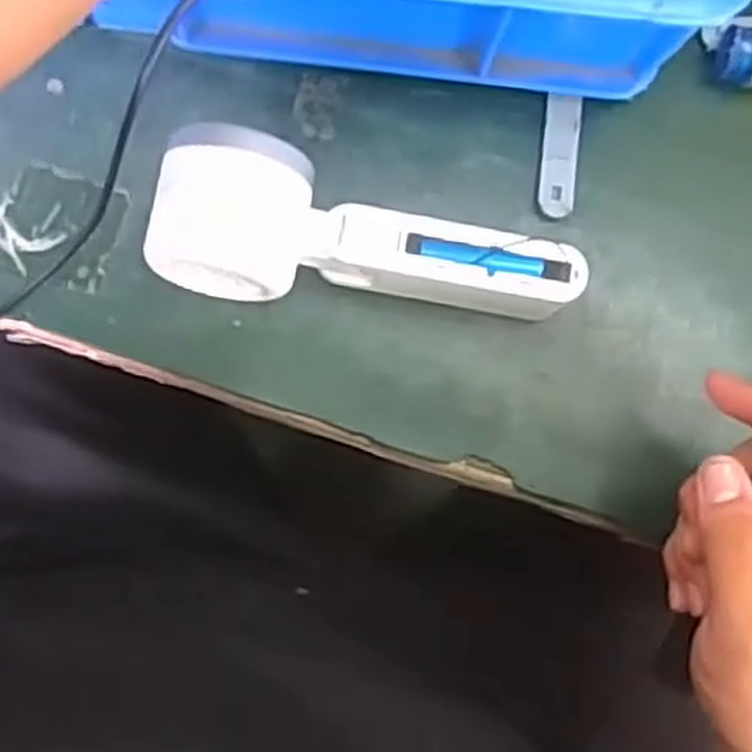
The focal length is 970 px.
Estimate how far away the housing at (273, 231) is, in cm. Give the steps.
Endpoints: (161, 158), (579, 298)
Actual span ~ 17.7 cm
Span in the image = sqrt((579 - 161)**2 + (298 - 158)**2) = 441 px
Distance from the camera = focal length * actual span / span in the image = 970 * 17.7 / 441 = 38.9 cm
